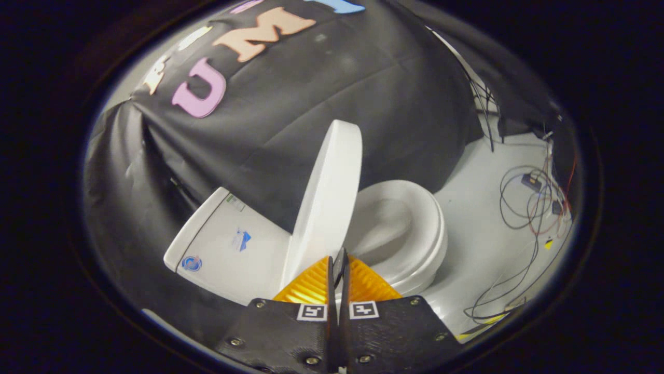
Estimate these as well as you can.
Which of these two is further from the camera: pixel (x=302, y=174), the white floor at (x=477, y=228)?
Pixel (x=302, y=174).
Please report the distance between the lens and the open seat at (x=410, y=234).
12.9 in.
Camera distance of the tank at (x=228, y=243)?
14.6 in.
Pick the farther one: pixel (x=453, y=235) or pixel (x=453, y=153).
Pixel (x=453, y=153).
Distance of pixel (x=466, y=216) relative to the white floor at (x=477, y=228)?
3.8 in.
i need the depth for pixel (x=410, y=190)
15.3 in.
Distance, the open seat at (x=410, y=234) to the tank at (x=228, y=243)?
17.8 in.
